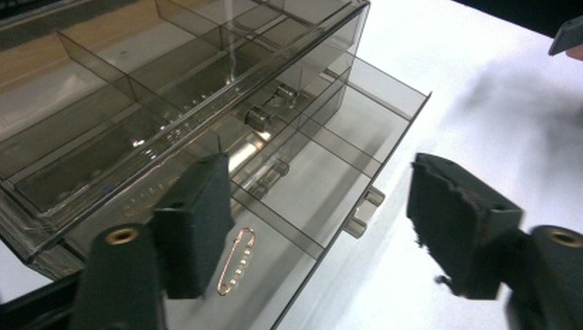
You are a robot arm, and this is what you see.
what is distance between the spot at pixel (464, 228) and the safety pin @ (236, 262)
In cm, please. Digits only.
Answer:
15.5
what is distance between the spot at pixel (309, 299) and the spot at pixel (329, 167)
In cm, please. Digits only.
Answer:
10.5
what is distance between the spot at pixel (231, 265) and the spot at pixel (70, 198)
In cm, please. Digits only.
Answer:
11.5
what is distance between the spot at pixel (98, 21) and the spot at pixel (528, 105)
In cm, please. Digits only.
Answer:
41.1
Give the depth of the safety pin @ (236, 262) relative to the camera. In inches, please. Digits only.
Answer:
7.9
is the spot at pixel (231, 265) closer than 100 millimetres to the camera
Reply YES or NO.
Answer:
NO
